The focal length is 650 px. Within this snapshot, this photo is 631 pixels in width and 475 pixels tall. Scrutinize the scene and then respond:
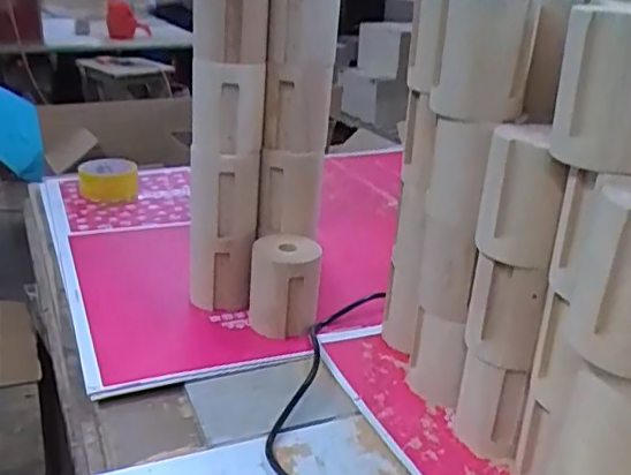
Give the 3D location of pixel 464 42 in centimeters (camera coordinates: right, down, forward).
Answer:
(12.6, -16.5, 54.9)

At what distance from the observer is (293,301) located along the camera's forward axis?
2.467 ft

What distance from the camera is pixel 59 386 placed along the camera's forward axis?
2.318ft

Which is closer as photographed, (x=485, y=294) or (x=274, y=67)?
(x=485, y=294)

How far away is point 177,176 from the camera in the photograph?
4.401ft

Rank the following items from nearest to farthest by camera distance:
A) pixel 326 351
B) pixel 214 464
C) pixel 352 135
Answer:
pixel 214 464 → pixel 326 351 → pixel 352 135

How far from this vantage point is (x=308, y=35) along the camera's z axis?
713 mm

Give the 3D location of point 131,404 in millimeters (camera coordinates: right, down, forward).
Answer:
(-181, 164, 642)

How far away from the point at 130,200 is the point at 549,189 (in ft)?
2.637

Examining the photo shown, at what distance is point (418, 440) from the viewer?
0.619 m

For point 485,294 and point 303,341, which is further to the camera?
point 303,341

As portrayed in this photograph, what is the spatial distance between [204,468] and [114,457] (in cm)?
8.3

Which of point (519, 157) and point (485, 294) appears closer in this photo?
point (519, 157)

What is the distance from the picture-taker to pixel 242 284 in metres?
0.796

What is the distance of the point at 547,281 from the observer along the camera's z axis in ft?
1.691

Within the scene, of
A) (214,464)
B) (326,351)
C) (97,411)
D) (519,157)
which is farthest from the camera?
(326,351)

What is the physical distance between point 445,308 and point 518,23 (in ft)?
0.899

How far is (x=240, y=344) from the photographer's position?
0.753 m

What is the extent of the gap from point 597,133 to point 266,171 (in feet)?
1.448

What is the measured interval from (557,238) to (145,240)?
2.470ft

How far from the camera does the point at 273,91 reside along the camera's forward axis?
0.782 m

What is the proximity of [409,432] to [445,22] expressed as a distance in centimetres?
38.1

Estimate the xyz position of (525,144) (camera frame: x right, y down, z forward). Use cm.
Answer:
(16.4, -7.2, 50.7)
